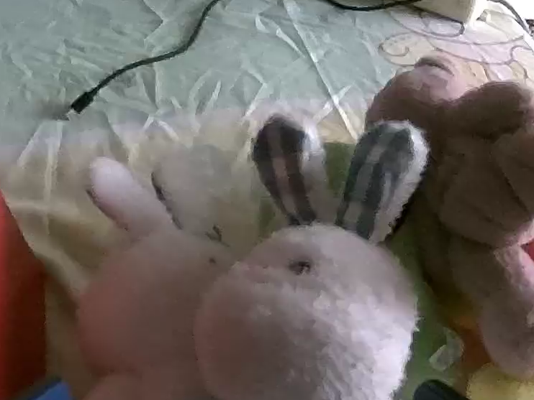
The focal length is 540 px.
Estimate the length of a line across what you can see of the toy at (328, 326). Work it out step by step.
True size ≈ 7.5 cm
Endpoints: (194, 328), (414, 325)
Size in the image = sqrt((414 - 194)^2 + (328 - 325)^2) = 220 px
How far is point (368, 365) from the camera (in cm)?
16.1
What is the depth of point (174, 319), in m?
0.211
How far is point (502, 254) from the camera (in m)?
0.214
